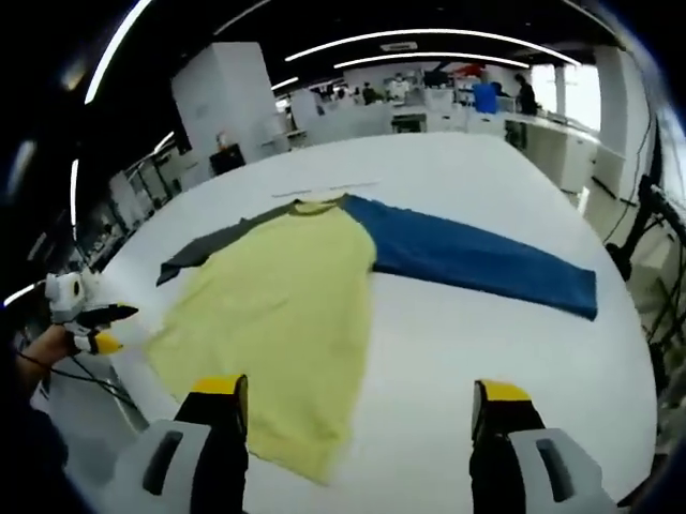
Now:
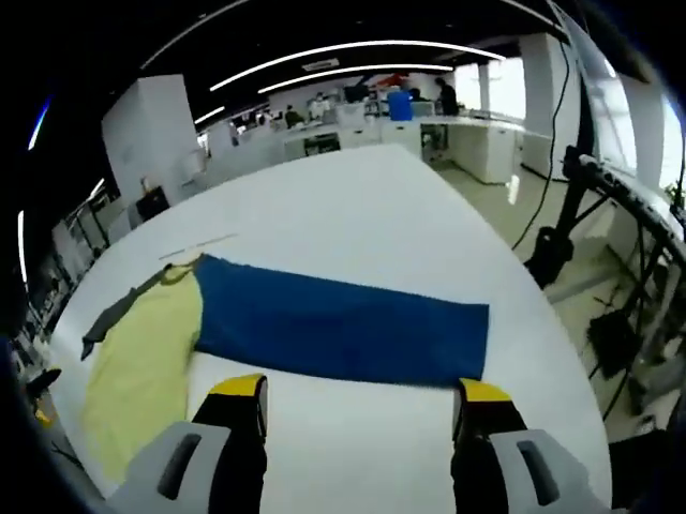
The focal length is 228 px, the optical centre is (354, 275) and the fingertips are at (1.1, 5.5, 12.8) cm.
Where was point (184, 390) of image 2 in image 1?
[367, 306]
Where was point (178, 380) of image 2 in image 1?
[361, 295]
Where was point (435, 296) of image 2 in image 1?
[561, 259]
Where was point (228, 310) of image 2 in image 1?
[405, 240]
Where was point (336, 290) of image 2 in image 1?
[497, 240]
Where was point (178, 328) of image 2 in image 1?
[344, 249]
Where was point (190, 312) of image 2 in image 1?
[354, 238]
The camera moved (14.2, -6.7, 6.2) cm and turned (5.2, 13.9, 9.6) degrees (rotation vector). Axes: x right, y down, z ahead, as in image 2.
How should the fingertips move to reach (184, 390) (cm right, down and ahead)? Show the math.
In image 1: (367, 306)
Lens distortion: too large to triangulate
Estimated depth ≈ 16.9 cm
Right of the camera ≈ -18.1 cm
Down from the camera ≈ 12.2 cm
Offset = (right, down, depth) - fingertips = (-18.1, 12.2, 16.9) - (1.1, 5.5, 12.8) = (-19.2, 6.7, 4.1) cm
Between the fingers? no
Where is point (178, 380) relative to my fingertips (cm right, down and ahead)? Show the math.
In image 1: (361, 295)
Lens distortion: too large to triangulate
Estimated depth ≈ 17.7 cm
Right of the camera ≈ -19.7 cm
Down from the camera ≈ 11.7 cm
Offset = (right, down, depth) - fingertips = (-19.7, 11.7, 17.7) - (1.1, 5.5, 12.8) = (-20.8, 6.2, 4.9) cm
Between the fingers? no
